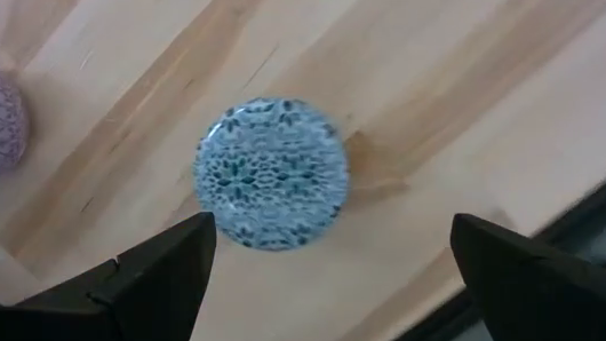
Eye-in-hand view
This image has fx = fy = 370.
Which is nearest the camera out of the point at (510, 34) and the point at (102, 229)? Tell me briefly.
That's the point at (510, 34).

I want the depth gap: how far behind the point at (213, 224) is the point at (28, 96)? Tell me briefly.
7.2 cm behind.

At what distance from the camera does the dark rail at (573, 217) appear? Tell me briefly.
Approximately 18.7 cm.

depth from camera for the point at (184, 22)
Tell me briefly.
Roughly 17.0 cm from the viewpoint.

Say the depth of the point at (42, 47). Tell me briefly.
It's 17.4 cm away.

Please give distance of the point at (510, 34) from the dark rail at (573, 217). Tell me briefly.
9.8 cm

